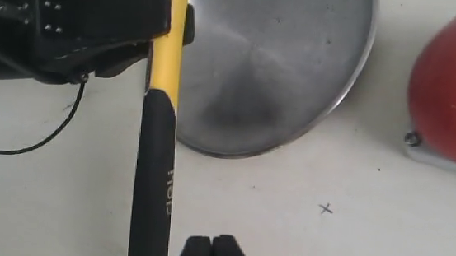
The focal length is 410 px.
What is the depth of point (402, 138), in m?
0.256
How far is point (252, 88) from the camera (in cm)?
32.7
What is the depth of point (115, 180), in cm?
40.0
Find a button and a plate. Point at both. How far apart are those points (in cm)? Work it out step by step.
Button: pixel (444, 95), depth ~ 19.8 cm
Plate: pixel (291, 45), depth ~ 31.7 cm
Difference in the image plane ~ 7.4 cm
Depth difference = 31.7 - 19.8 = 11.9 cm
Straight-line distance = sqrt(difference in the image plane**2 + depth difference**2) = sqrt(7.4**2 + 11.9**2) = 14.0 cm
